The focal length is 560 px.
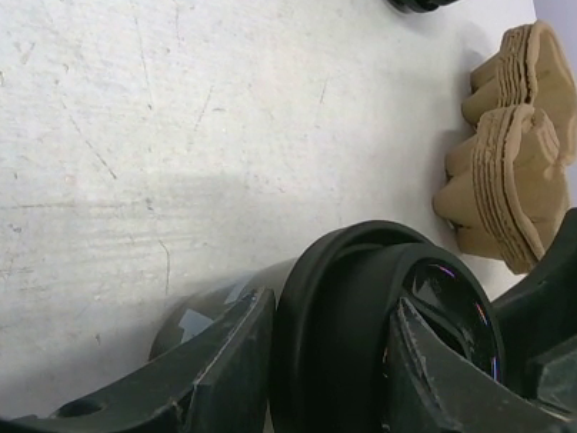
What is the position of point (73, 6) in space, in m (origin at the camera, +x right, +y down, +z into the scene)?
(-0.076, -0.075, 0.211)

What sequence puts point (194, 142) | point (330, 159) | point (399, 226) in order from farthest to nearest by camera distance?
1. point (330, 159)
2. point (194, 142)
3. point (399, 226)

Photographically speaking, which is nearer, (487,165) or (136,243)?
(136,243)

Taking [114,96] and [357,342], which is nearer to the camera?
[357,342]

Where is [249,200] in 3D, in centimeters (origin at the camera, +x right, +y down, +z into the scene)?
(-1.7, -0.7, 25.9)

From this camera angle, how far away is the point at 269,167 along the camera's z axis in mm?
272

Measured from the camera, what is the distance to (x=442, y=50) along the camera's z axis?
1.422ft

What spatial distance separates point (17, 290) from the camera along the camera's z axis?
180mm

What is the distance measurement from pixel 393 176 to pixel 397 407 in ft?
0.85

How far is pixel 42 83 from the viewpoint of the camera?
0.20m

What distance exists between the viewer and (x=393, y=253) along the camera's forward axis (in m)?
0.15

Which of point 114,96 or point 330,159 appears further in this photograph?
point 330,159

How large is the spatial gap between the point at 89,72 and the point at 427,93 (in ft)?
0.86

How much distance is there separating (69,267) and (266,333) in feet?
0.29

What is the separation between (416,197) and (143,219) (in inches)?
8.12

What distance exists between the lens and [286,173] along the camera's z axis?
280 mm

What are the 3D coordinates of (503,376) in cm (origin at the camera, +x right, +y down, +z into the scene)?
(6.9, 5.1, 17.1)

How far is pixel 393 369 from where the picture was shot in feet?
0.38

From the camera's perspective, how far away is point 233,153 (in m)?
0.26

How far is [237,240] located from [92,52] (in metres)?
0.09

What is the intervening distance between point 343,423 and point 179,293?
10.7cm

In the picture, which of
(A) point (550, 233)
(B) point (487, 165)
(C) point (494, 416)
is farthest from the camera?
(A) point (550, 233)

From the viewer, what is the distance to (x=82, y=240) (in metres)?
0.20
